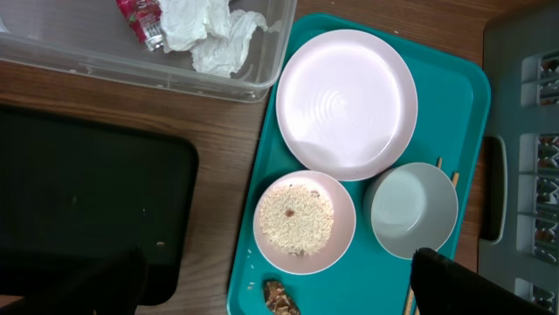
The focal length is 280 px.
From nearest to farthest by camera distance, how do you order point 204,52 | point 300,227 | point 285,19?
point 285,19
point 204,52
point 300,227

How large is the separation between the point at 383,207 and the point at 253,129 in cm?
20.3

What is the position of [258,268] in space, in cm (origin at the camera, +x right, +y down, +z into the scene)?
(-2.9, 14.0, 36.1)

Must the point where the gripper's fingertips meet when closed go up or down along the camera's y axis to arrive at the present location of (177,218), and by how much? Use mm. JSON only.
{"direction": "down", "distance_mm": 37}

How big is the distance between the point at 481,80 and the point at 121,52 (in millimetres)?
469

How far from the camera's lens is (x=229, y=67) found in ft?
1.077

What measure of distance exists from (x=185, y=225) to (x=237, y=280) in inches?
3.71

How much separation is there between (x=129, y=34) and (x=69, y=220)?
0.220 m

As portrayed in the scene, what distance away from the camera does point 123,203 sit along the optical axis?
0.325 m

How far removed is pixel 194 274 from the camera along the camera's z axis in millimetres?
349

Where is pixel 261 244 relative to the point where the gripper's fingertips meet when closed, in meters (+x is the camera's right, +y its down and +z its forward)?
(-0.021, 0.066, 0.233)

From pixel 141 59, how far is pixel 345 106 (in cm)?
25.0

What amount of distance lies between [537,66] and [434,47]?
0.394 feet

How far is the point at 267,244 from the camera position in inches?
13.36

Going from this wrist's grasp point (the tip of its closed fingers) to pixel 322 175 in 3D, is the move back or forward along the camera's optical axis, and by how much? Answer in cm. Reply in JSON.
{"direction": "forward", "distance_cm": 24.1}

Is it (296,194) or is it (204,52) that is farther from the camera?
(296,194)

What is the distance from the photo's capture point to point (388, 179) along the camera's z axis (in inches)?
14.91

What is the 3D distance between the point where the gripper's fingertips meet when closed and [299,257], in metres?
0.270

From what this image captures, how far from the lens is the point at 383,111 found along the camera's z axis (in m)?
0.376

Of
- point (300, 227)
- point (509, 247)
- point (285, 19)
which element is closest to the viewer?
point (285, 19)

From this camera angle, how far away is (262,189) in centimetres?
35.6

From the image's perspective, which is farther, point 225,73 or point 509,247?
point 509,247

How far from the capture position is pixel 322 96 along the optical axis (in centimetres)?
36.0

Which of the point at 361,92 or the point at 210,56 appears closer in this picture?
the point at 210,56

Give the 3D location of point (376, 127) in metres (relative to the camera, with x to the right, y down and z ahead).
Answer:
(0.126, -0.041, 0.375)

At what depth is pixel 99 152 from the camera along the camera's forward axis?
318mm

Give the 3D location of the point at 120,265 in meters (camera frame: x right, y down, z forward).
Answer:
(-0.045, 0.030, 0.080)
